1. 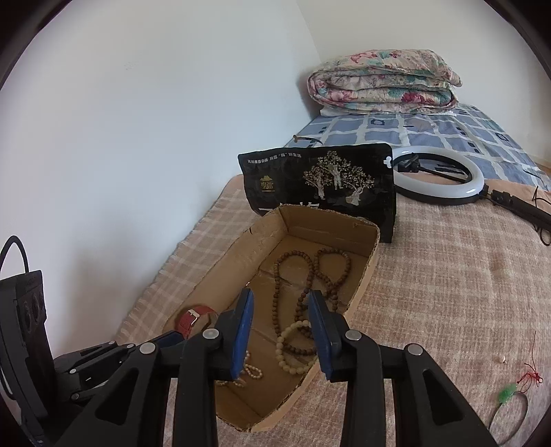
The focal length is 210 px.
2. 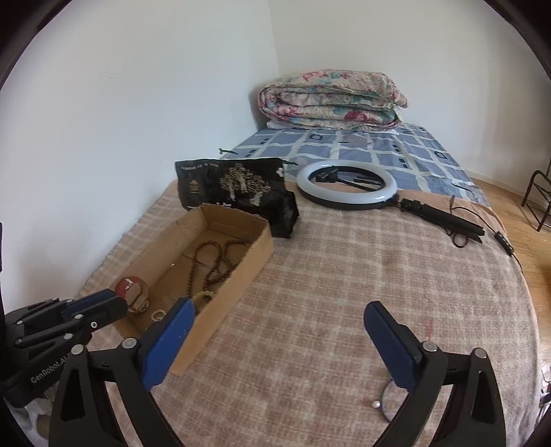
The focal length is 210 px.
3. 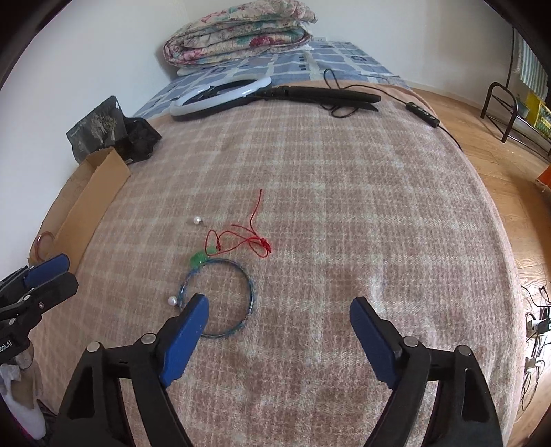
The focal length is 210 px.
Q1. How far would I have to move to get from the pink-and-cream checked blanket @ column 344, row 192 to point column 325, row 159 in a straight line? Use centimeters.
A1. 5.5 centimetres

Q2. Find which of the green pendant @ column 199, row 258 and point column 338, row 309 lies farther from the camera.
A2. the green pendant @ column 199, row 258

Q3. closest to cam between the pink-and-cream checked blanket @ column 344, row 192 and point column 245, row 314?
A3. point column 245, row 314

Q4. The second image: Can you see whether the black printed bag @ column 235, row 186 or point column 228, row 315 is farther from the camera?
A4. the black printed bag @ column 235, row 186

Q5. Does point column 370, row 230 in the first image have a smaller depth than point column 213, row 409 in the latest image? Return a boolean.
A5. false

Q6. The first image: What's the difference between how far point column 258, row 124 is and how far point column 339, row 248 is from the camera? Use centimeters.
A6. 37.4 centimetres

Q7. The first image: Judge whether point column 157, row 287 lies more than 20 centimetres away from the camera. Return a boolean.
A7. true

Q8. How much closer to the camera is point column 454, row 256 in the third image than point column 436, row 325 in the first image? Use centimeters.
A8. 2.3 centimetres

